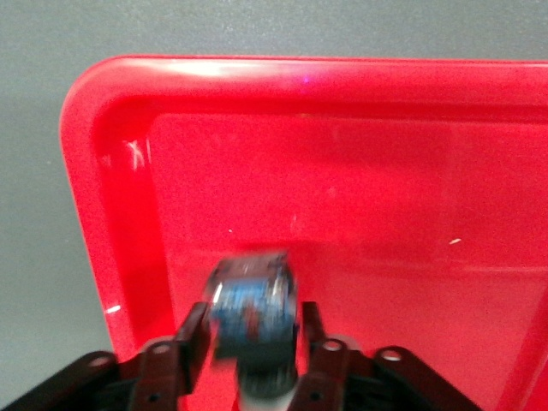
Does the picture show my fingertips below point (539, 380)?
No
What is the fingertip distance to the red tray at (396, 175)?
Approximately 0.102 m
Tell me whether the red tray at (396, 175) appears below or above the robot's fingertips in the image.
Above
